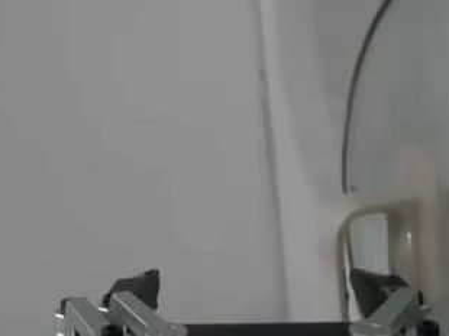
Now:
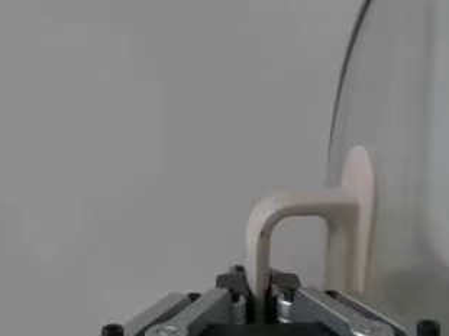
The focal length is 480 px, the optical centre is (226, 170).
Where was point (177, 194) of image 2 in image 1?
[34, 310]
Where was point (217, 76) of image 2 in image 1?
[67, 183]
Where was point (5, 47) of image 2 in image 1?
out of view
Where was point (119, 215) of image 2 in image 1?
out of view
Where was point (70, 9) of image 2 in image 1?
out of view
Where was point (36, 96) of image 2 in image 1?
out of view
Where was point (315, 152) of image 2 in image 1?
[176, 252]
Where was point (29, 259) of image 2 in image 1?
out of view
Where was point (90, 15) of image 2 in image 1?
out of view
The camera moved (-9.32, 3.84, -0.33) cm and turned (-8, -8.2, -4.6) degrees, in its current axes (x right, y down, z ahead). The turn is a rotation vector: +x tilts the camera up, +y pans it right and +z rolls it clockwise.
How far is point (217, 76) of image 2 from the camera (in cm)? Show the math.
In image 1: (67, 183)
Lens distortion: small
With the camera's turn undone = (67, 183) rotated by (8, 8.2, 4.6) degrees = (142, 107)
Shift in x = 142 - 217 = -75 px
Pixels from centre = 142 - 226 = -84 px
Depth = (focal length × move right - pixels from centre × move ahead) / shift = (480 × (-9.32) - (-84) × (-0.33)) / (-75) = (-4473.6 - 27.72) / (-75) = -4501.32 / (-75) = 60.0 cm
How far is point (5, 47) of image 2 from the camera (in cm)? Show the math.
In image 1: out of view, so can't triangulate
Depth ≈ 58.7 cm
